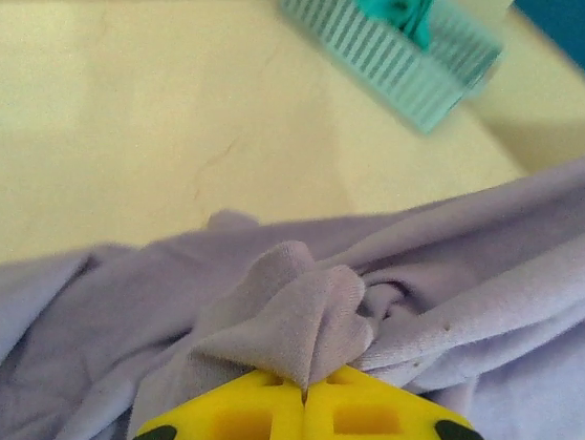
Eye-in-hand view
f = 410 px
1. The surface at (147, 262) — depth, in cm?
Around 28.2cm.
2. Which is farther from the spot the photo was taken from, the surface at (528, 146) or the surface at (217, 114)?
The surface at (528, 146).
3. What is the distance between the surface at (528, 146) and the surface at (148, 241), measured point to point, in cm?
Around 59.4cm.
